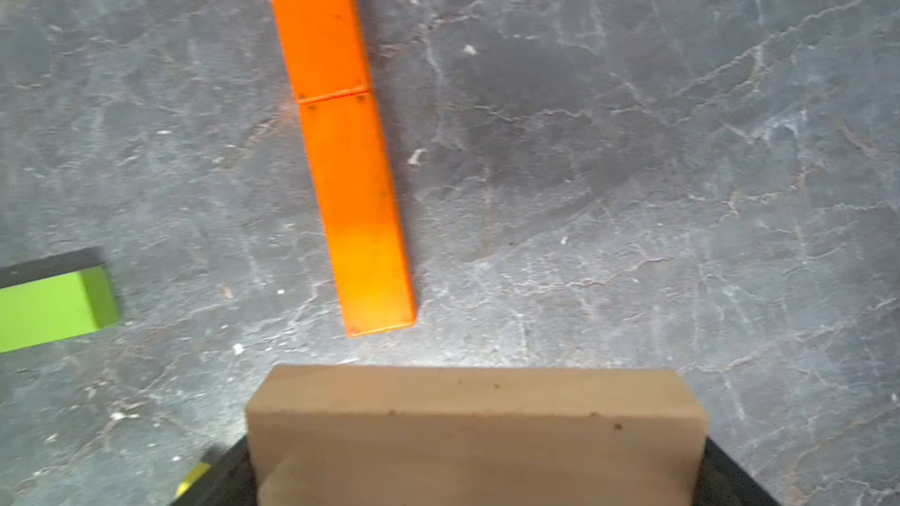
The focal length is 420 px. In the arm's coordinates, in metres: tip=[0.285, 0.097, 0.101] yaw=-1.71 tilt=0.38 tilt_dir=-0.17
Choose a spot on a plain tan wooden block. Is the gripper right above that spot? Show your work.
Plain tan wooden block: at (380, 447)
Where the gripper would land: (478, 463)
Offset right in the picture ≈ -0.020 m
Offset up in the picture ≈ 0.011 m
Picture right, in the arm's axes = (cos(yaw), sin(yaw)) = (cos(-1.71), sin(-1.71)) = (-0.139, -0.990)
Picture up, in the arm's axes = (-sin(yaw), cos(yaw)) = (0.990, -0.139)
Move = offset right × picture right + offset up × picture up = -0.020 × (-0.139, -0.990) + 0.011 × (0.990, -0.139) = (0.014, 0.018) m
Goal = tip + move = (0.285, 0.097) + (0.014, 0.018) = (0.299, 0.115) m
Distance to move = √(0.014² + 0.018²) = 0.023 m
Lined up (within 0.02 m)? 0.023 ≥ 0.02, so no
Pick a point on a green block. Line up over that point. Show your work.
Green block: at (66, 305)
Where the gripper would land: (478, 463)
Offset right in the picture ≈ -0.172 m
Offset up in the picture ≈ 0.011 m
Picture right, in the arm's axes = (cos(yaw), sin(yaw)) = (cos(-1.71), sin(-1.71)) = (-0.139, -0.990)
Picture up, in the arm's axes = (-sin(yaw), cos(yaw)) = (0.990, -0.139)
Move = offset right × picture right + offset up × picture up = -0.172 × (-0.139, -0.990) + 0.011 × (0.990, -0.139) = (0.035, 0.169) m
Goal = tip + move = (0.285, 0.097) + (0.035, 0.169) = (0.320, 0.266) m
Distance to move = √(0.035² + 0.169²) = 0.173 m
Already lined up (within 0.02 m)? 0.173 ≥ 0.02, so no
